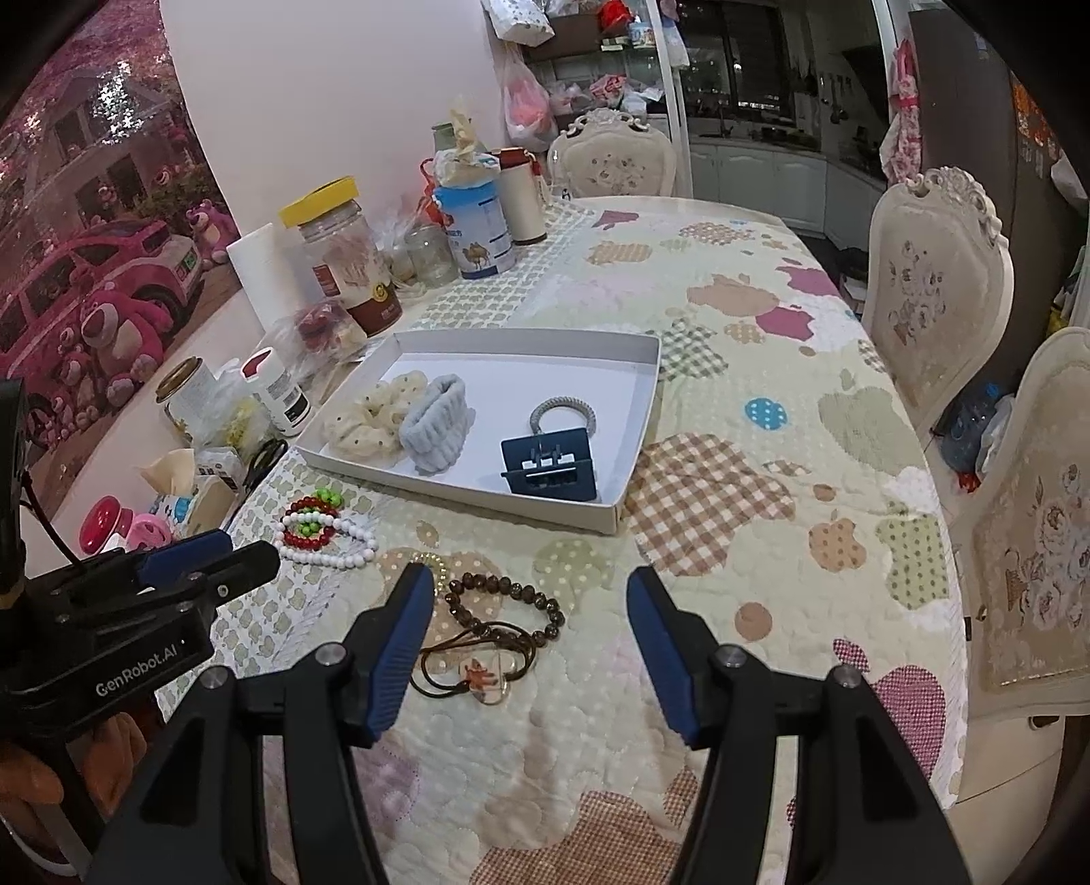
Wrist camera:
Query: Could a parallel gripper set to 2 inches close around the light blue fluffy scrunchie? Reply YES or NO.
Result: NO.
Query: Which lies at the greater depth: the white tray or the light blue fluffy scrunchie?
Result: white tray
